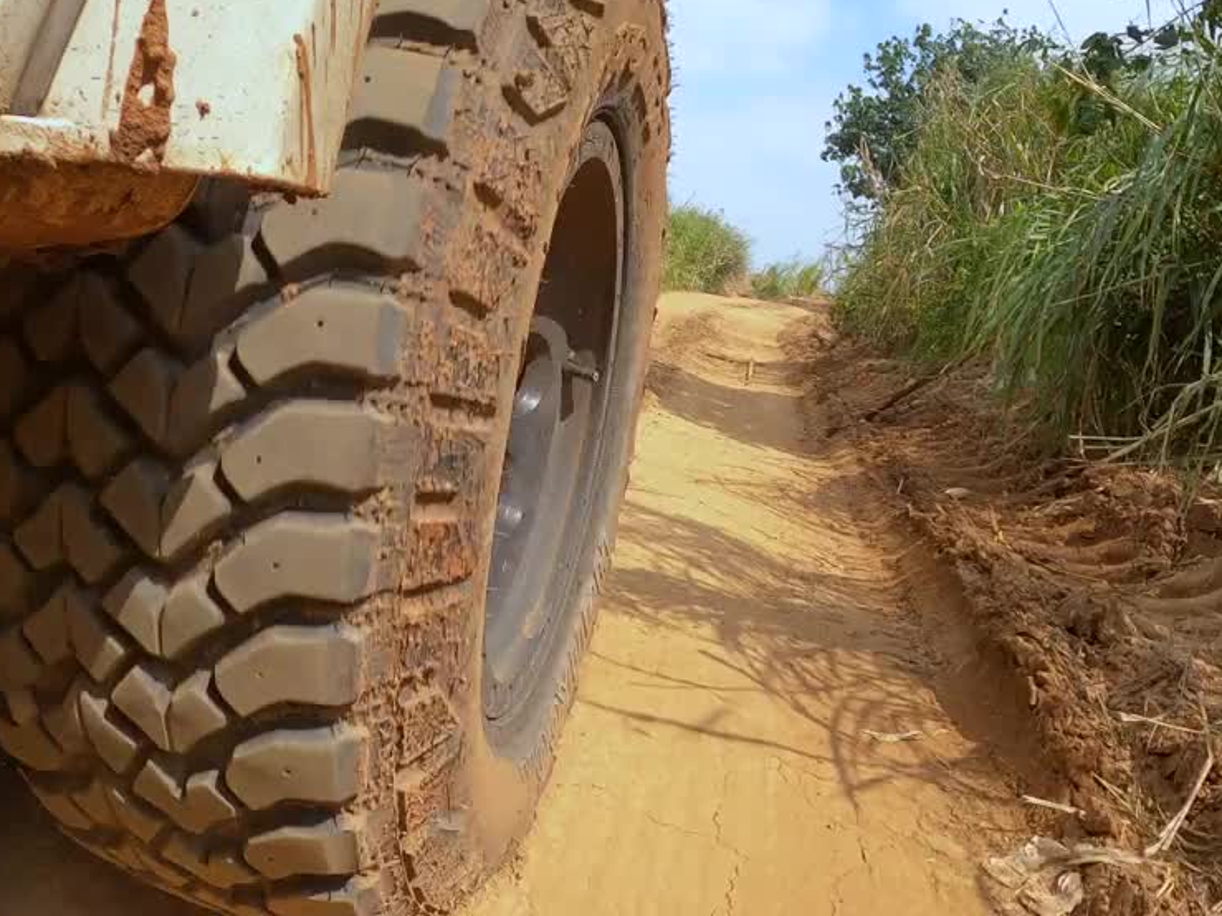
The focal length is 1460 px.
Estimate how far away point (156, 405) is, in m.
0.72
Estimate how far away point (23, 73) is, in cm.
57.9
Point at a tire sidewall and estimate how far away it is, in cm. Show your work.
Location: (548, 708)
Endpoints: (496, 862), (649, 4)
Apparent size = √((649 − 496)² + (862 − 4)²) = 872 px
Actual size ≈ 64.9 cm
Depth = focal length × actual size / apparent size = 1460 × 64.9 / 872 = 108.7 cm
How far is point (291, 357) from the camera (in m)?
0.71
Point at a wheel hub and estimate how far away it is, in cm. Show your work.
Location: (558, 434)
Endpoints: (503, 718), (604, 128)
Apparent size = √((604 − 503)² + (718 − 128)²) = 599 px
Actual size ≈ 49.6 cm
Depth = focal length × actual size / apparent size = 1460 × 49.6 / 599 = 120.9 cm
